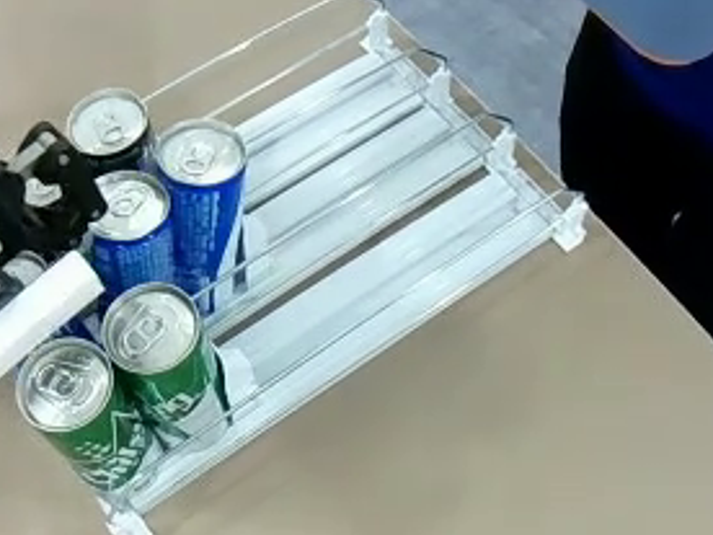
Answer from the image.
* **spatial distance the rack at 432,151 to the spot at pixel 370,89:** 8 centimetres
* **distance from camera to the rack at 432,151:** 69 centimetres
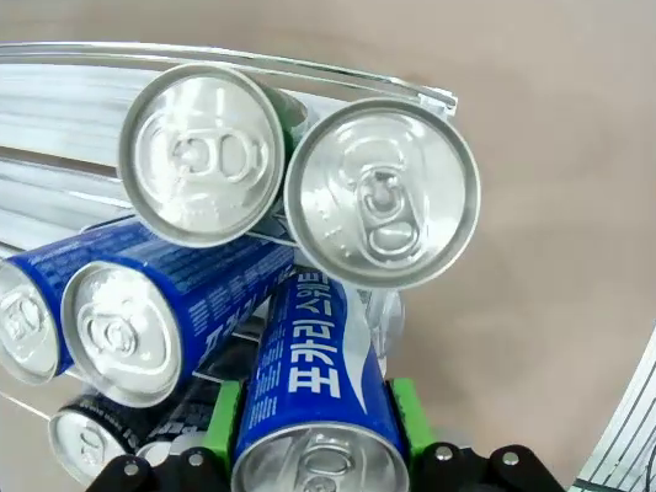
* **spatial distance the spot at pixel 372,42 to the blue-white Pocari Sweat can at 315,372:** 19 centimetres
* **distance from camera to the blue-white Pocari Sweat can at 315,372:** 12 centimetres
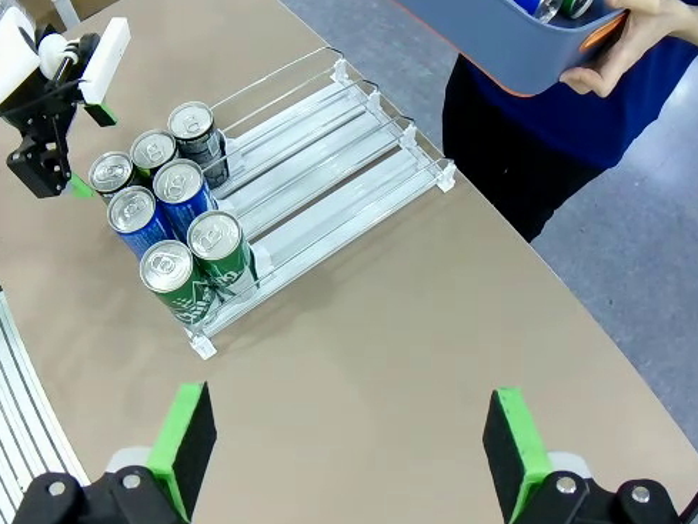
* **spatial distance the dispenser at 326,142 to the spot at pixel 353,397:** 33 centimetres
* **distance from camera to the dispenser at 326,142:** 67 centimetres
